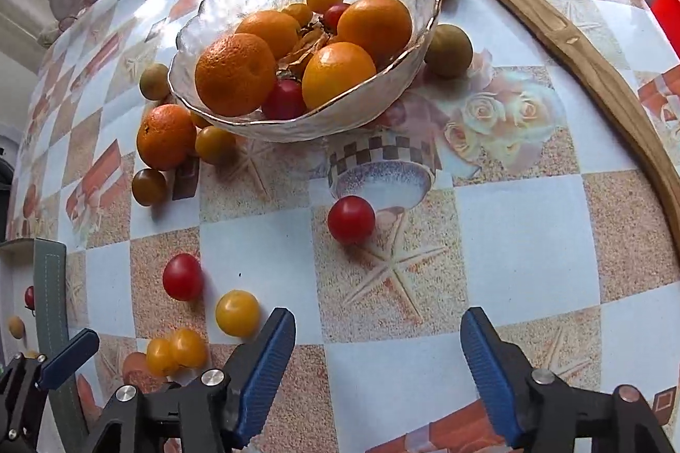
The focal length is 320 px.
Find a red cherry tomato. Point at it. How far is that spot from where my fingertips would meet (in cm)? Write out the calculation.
Where the fingertips would meet: pixel (379, 321), depth: about 12.9 cm
Red cherry tomato: pixel (351, 219), depth: about 12.6 cm
Forward = object depth - fingertip depth = 12.6 - 12.9 = -0.3 cm
Right of the fingertips: about -1.1 cm
Down from the fingertips: about -4.2 cm
Straight-line distance = sqrt(forward^2 + right^2 + down^2) = sqrt((-0.3)^2 + (-1.1)^2 + (-4.2)^2) = 4.4 cm
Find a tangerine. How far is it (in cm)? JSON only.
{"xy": [236, 69], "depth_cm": 10.3}
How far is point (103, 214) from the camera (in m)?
0.171
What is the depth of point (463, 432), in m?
0.123
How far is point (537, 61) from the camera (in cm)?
14.1
